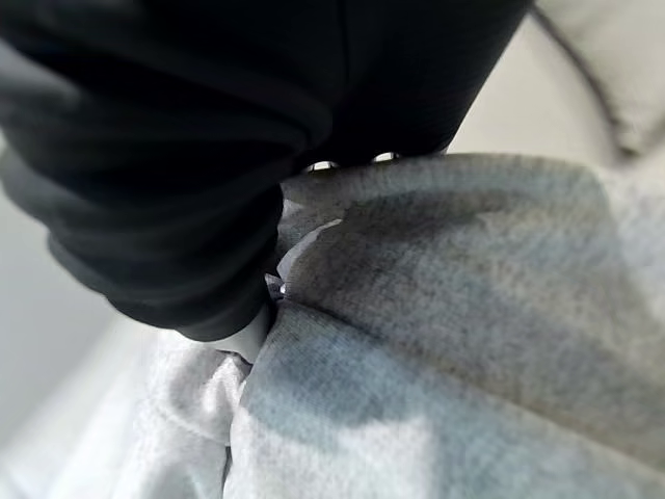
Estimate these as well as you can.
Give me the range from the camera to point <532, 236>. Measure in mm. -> Around 101 millimetres.
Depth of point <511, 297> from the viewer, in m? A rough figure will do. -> Around 0.10 metres.
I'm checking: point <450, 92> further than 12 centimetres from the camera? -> No.
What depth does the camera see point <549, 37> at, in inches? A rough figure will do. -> Around 16 inches.
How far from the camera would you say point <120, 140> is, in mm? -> Around 43 millimetres.
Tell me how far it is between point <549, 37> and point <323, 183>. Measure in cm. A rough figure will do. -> Around 51 centimetres.
